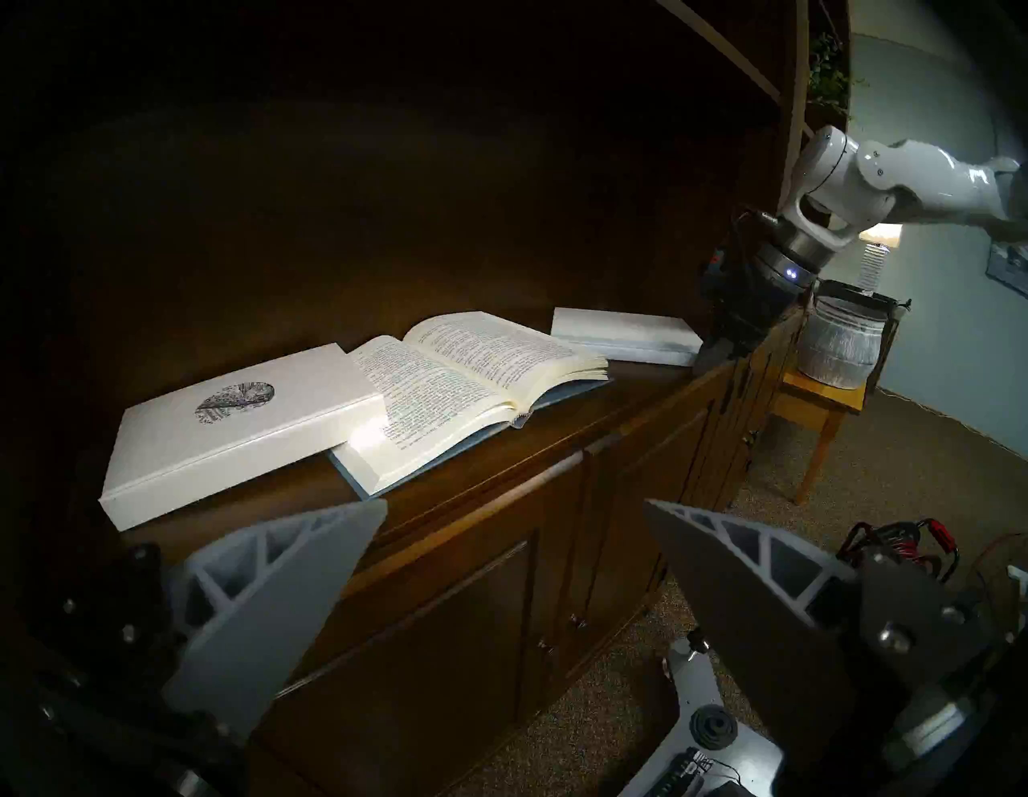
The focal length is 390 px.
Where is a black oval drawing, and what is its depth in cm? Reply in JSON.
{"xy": [244, 397], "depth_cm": 34.1}
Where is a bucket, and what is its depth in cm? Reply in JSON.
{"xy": [840, 341], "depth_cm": 117.4}
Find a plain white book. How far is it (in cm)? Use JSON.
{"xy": [187, 444], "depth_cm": 27.8}
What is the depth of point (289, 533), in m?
0.08
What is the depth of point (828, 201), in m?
0.34
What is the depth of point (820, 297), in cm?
124.6
